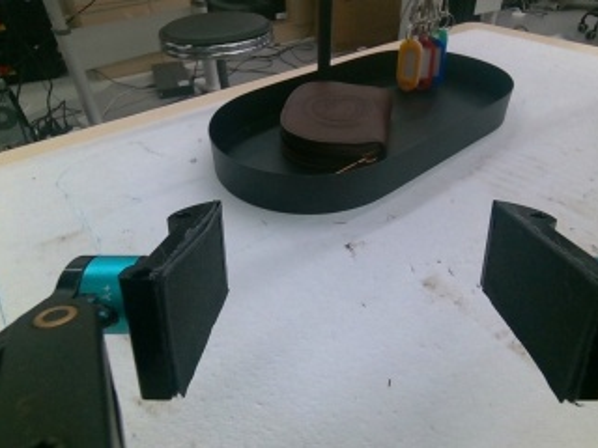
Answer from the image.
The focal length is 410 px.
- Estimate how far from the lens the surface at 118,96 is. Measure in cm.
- 209.8 cm
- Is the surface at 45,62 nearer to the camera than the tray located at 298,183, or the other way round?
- the tray located at 298,183
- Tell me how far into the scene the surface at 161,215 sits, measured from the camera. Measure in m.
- 0.275 m
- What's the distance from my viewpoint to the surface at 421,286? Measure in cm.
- 21.5 cm
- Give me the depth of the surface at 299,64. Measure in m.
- 2.400 m
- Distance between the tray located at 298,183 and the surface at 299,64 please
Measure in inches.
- 92.0 in
